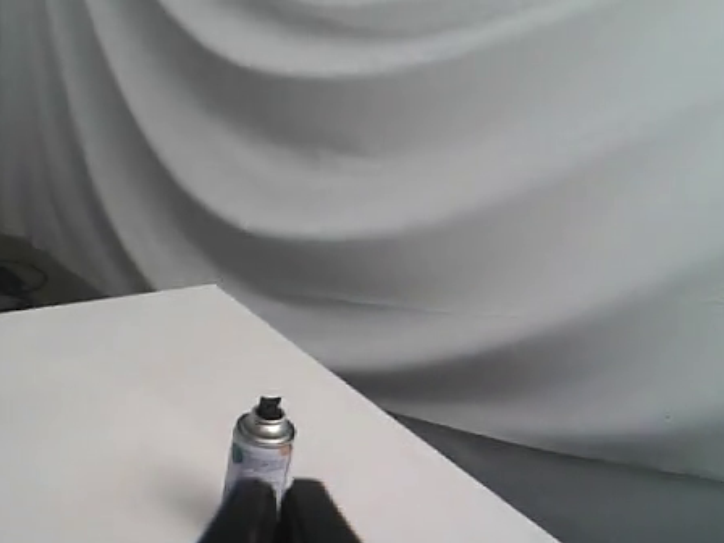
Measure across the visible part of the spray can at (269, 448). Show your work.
Real size ≈ 5.4 cm
Edges: (231, 444), (291, 451)
Apparent size = sqrt((291 - 231)^2 + (451 - 444)^2) = 60 px
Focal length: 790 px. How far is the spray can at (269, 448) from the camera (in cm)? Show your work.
Depth = focal length * real size / apparent size = 790 * 5.4 / 60 = 71.1 cm
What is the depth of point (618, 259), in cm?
100.2
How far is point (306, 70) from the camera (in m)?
1.326
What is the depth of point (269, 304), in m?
1.555
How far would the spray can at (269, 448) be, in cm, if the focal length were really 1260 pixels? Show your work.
Depth = focal length * real size / apparent size = 1260 * 5.4 / 60 = 113.4 cm
